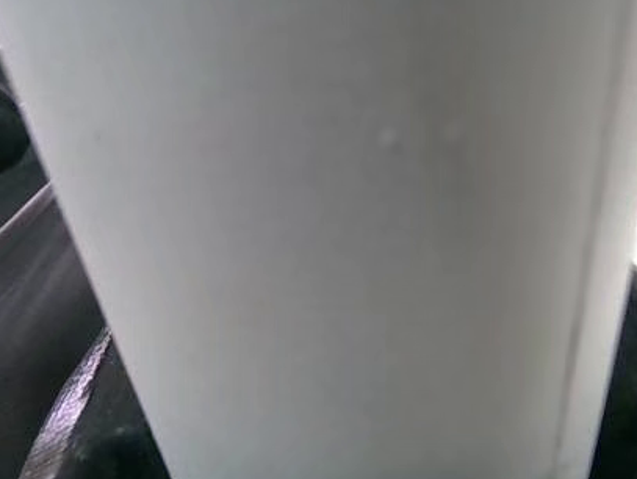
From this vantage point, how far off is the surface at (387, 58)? 4.8 cm
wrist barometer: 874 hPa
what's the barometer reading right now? the wrist barometer reads 874 hPa.
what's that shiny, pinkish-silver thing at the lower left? it's a narrow strip with a shiny, textured surface, but i can't tell what it belongs to.
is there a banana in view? no, there isn't.
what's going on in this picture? a plain, blurry pale grey surface fills most of the view, with dark areas and a shiny pinkish-silver strip at the lower left.
